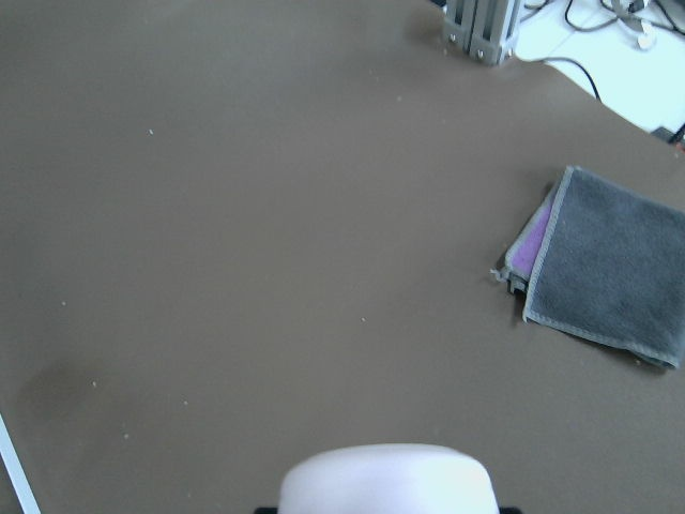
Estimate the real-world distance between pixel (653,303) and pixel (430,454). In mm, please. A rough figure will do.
301

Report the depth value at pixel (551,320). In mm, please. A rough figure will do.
353

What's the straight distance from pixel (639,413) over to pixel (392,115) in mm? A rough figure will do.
307

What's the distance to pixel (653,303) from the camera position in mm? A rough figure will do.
346

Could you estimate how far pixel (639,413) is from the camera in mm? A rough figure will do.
324

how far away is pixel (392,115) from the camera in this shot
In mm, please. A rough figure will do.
456

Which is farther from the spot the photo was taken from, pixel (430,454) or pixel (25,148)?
pixel (25,148)

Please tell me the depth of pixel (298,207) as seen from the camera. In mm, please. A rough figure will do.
422

